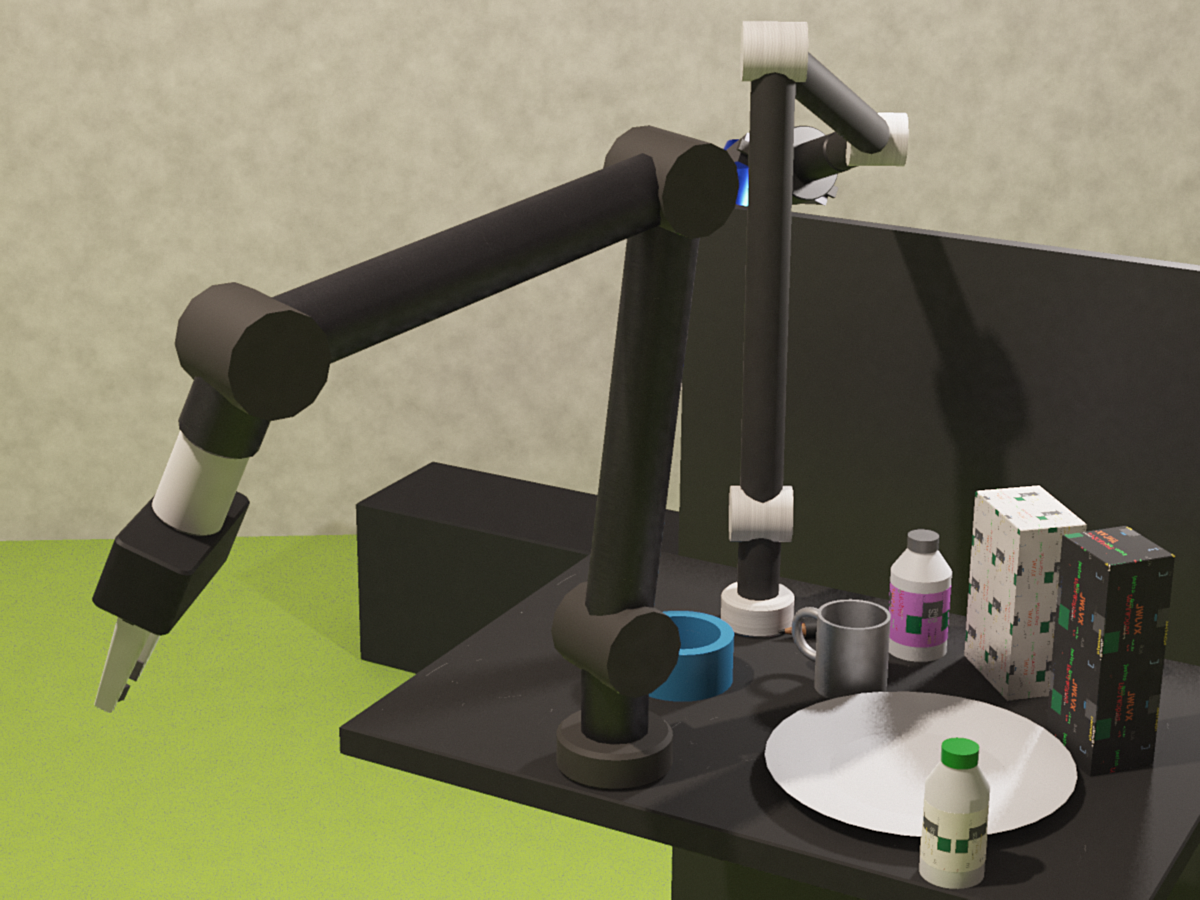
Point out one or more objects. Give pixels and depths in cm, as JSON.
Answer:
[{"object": "box", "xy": [1109, 648], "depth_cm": 190.5}]

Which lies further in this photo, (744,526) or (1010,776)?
(744,526)

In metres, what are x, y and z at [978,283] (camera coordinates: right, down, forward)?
(0.401, -0.177, 2.360)

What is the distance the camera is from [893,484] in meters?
2.480

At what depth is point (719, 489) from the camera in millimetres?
2592

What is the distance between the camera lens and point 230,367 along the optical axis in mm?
1480

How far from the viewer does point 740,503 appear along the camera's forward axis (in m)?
2.177

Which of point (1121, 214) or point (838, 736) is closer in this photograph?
point (838, 736)

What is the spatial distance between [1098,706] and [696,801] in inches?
14.07

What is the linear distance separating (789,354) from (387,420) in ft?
7.521

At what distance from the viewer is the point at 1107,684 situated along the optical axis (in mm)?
1917

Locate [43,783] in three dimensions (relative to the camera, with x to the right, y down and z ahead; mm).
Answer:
(-930, 557, 3719)

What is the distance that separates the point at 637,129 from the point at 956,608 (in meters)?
0.881

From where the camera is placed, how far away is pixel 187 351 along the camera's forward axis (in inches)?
60.20

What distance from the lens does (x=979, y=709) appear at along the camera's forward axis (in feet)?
6.669

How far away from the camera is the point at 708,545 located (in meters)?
2.622

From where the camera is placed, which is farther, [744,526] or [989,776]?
[744,526]

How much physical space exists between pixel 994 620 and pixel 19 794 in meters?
2.111
